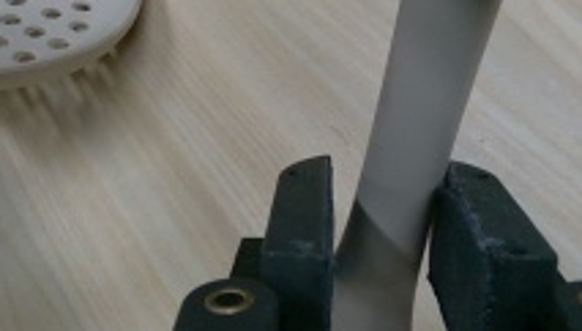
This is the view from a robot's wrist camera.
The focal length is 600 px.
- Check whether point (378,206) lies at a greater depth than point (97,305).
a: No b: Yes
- a
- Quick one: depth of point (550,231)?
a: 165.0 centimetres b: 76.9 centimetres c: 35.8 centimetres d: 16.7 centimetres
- d
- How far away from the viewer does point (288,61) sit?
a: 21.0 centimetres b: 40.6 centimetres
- a
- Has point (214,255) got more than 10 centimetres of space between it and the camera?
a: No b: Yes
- b
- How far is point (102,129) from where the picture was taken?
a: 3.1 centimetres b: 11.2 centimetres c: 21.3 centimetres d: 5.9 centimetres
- c
